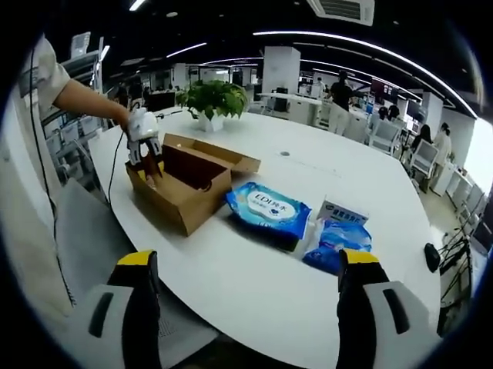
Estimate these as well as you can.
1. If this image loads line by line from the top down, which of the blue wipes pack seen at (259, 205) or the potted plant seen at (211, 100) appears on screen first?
The potted plant
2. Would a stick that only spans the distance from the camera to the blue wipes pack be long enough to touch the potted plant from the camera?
No
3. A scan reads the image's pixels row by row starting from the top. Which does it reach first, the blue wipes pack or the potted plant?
The potted plant
